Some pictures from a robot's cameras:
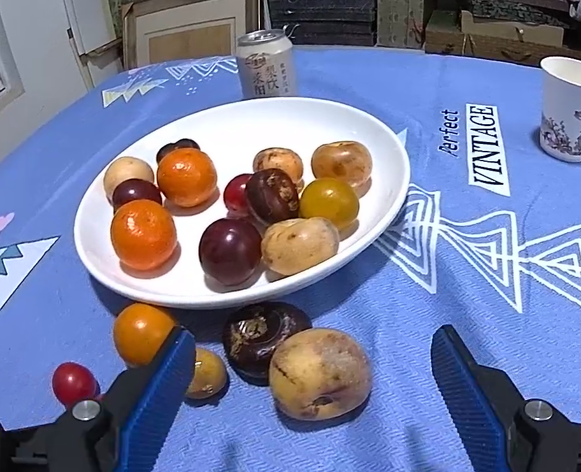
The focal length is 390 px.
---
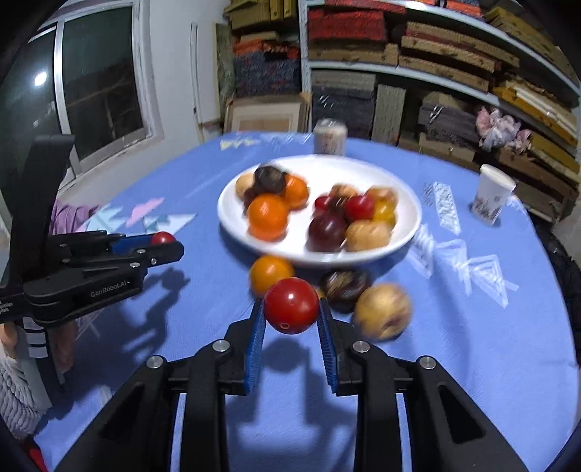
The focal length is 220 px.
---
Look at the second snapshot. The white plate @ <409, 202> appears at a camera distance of 26.0 cm.
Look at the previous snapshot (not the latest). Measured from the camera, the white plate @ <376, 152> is 30.0 cm away.
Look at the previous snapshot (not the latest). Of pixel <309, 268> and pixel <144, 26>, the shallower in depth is pixel <309, 268>.
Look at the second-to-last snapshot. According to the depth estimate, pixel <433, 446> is 15.4 cm from the camera.
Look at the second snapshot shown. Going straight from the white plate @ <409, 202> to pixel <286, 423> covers 27.8 cm.
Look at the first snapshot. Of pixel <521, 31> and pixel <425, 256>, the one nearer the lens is pixel <425, 256>.
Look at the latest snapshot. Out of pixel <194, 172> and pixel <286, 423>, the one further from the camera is pixel <194, 172>.
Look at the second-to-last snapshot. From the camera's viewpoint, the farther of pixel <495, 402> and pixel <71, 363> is pixel <71, 363>.
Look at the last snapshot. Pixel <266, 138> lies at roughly 58.9 cm from the camera.
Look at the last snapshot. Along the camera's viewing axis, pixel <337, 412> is 12.3 cm out.
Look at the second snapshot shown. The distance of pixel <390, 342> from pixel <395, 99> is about 133.0 cm.
